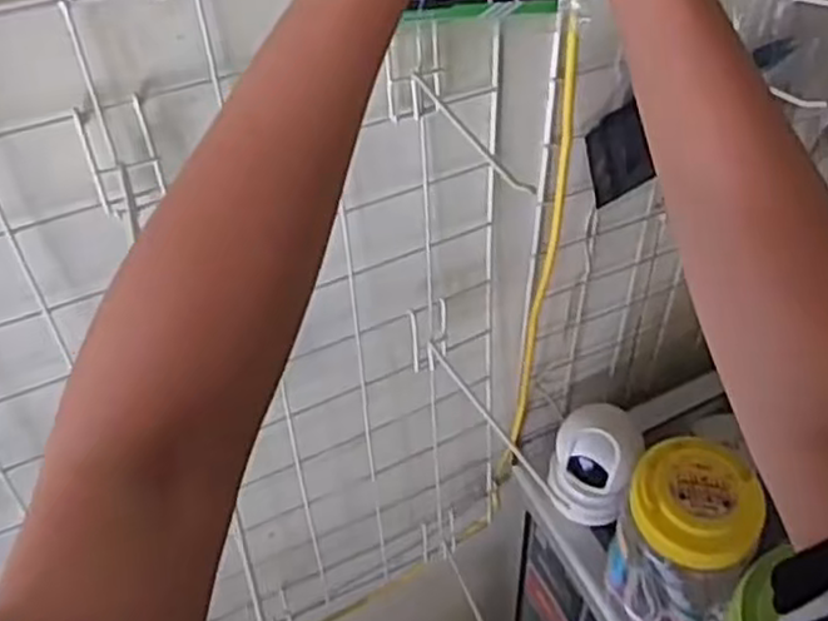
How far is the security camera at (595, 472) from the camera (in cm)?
76.1
